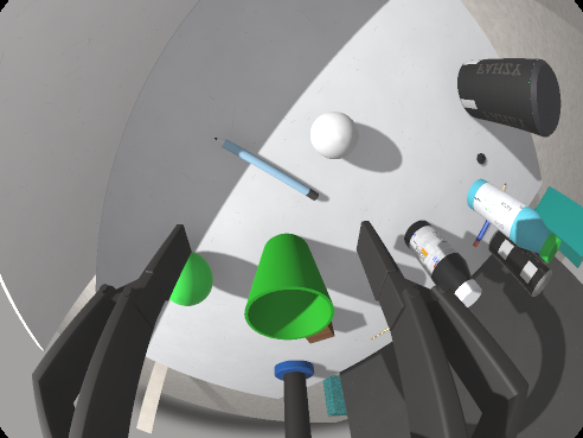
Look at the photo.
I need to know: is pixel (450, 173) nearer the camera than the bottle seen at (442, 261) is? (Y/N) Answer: N
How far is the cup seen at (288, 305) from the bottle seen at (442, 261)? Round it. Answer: approximately 17 cm
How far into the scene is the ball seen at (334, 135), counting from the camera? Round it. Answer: approximately 16 cm
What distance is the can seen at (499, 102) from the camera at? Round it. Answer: approximately 12 cm
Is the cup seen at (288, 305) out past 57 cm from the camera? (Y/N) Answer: N
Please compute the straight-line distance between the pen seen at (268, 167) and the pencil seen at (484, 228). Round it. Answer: approximately 34 cm
